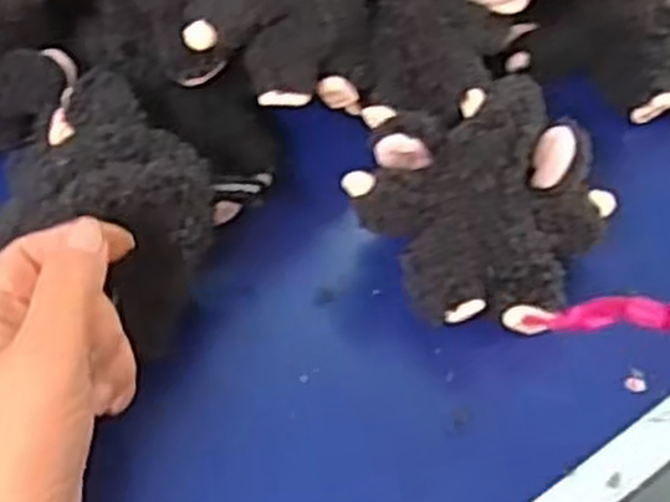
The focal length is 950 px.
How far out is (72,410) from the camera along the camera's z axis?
0.33 metres

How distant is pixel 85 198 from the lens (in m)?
0.39

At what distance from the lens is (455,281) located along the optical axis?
0.42 meters

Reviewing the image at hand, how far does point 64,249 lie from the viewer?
1.136 feet

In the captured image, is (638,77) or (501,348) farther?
(638,77)

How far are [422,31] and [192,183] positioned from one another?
0.468ft

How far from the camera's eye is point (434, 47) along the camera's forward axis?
0.46 metres

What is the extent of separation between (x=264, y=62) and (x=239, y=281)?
104 millimetres

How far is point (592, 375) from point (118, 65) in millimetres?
263

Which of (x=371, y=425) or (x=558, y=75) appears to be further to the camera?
(x=558, y=75)

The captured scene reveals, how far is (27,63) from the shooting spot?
1.448ft

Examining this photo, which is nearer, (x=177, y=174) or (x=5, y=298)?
(x=5, y=298)

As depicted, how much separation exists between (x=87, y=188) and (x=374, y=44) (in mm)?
165

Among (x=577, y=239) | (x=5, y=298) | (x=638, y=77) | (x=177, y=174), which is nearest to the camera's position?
(x=5, y=298)

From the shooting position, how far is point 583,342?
44.0 centimetres

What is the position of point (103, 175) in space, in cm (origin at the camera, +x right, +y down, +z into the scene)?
(-9.8, -3.2, 39.4)

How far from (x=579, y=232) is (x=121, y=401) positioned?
217 millimetres

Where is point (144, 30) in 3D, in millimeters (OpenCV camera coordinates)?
(-96, -111, 465)

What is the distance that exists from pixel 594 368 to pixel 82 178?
0.777ft

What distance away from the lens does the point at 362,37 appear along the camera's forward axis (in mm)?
464

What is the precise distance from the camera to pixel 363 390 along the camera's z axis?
1.395ft

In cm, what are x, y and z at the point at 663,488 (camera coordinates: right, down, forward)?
(26.3, 19.0, 81.7)

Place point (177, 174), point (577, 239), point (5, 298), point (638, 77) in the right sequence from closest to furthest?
point (5, 298), point (177, 174), point (577, 239), point (638, 77)
